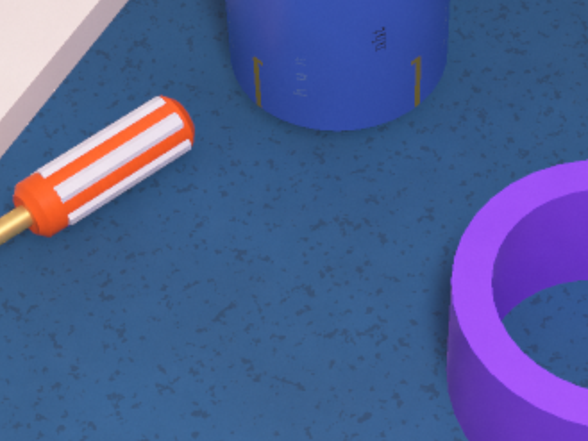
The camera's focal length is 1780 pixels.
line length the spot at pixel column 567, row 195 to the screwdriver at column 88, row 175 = 16 cm
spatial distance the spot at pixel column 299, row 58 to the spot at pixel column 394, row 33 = 3 cm
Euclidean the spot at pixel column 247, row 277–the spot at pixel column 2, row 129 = 11 cm
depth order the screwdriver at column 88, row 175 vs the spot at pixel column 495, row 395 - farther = the screwdriver at column 88, row 175
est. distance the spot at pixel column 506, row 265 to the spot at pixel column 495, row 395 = 5 cm
